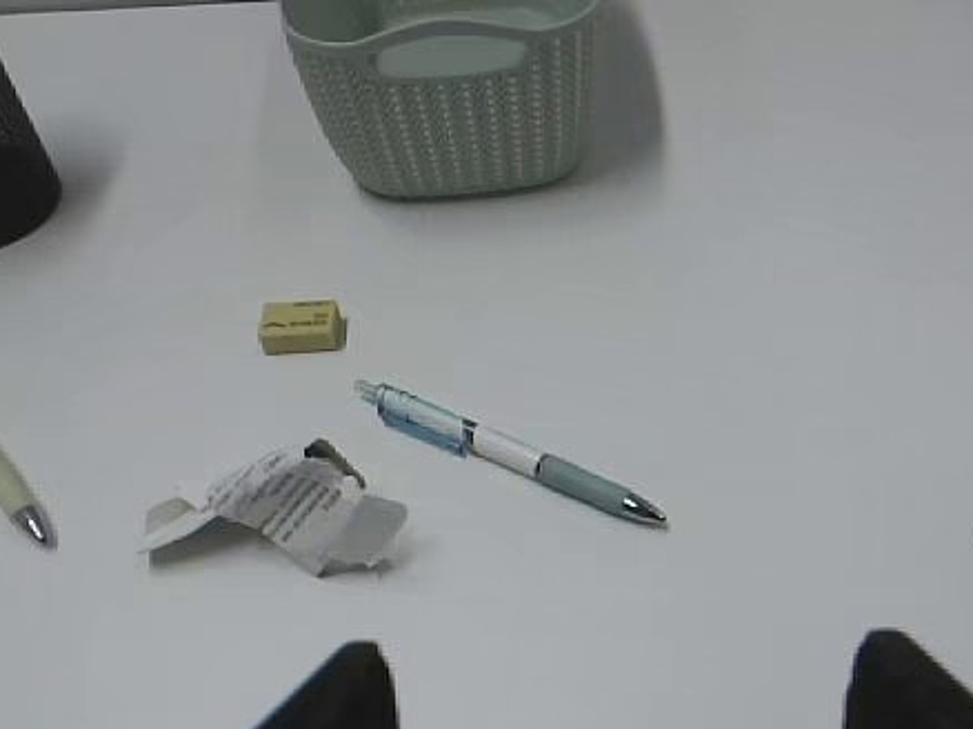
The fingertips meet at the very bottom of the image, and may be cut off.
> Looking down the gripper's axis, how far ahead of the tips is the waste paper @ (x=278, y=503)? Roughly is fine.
~26 centimeters.
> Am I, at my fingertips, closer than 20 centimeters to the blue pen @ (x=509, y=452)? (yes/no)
No.
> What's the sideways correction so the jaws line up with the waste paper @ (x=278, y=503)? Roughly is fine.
Left by 12 centimeters.
